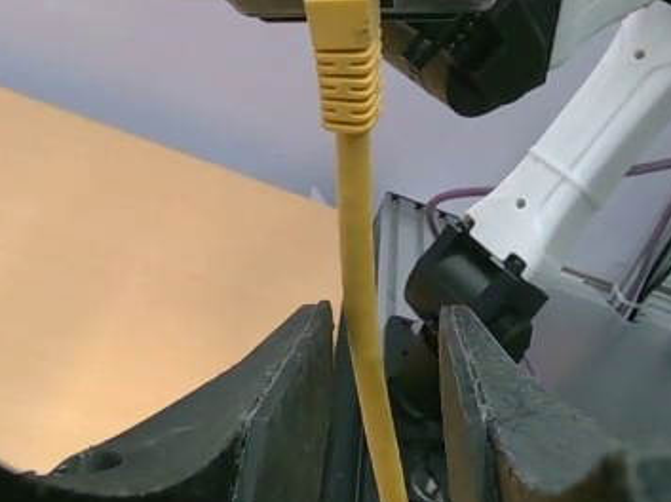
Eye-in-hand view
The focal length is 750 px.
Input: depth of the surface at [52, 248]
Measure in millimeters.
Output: 575
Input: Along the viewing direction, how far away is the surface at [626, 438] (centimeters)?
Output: 62.7
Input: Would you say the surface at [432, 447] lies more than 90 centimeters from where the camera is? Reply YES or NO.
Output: NO
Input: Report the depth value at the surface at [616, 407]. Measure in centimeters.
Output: 65.8
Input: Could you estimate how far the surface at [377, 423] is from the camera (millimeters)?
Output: 152
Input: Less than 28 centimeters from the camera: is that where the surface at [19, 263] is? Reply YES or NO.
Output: NO
